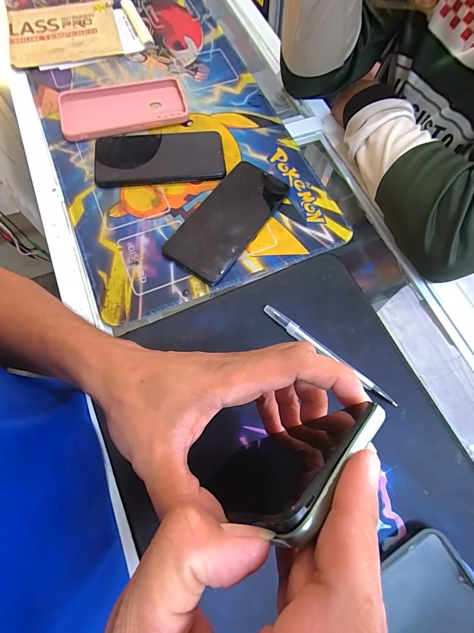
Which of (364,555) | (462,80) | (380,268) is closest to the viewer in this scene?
(364,555)

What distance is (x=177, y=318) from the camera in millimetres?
315

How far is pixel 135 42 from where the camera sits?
17.62 inches

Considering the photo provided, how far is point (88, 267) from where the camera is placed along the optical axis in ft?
1.078

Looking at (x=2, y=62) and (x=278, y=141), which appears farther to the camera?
(x=2, y=62)

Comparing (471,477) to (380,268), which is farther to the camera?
(380,268)

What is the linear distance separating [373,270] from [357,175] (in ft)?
0.803

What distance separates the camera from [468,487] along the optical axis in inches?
10.62

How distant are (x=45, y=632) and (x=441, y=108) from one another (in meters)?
0.563

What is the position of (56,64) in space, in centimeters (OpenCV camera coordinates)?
(-25.0, -34.8, 41.6)

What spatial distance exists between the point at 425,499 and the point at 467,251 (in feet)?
0.746

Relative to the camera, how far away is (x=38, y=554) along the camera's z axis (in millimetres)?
160

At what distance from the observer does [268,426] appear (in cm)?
22.6

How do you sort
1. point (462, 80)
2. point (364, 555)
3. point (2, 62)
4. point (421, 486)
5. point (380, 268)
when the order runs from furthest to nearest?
point (2, 62)
point (380, 268)
point (462, 80)
point (421, 486)
point (364, 555)

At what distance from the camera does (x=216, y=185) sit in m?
0.370

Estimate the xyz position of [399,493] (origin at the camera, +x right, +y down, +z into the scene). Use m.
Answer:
(0.143, 0.155, 0.264)

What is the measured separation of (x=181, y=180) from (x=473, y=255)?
1.051ft

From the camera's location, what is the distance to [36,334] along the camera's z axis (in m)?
0.231

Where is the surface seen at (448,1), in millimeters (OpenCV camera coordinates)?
(225, -335, 321)

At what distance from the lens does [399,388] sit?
0.295 metres

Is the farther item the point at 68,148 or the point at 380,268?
the point at 380,268

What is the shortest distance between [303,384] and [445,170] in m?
0.263

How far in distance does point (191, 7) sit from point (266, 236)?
1.419ft
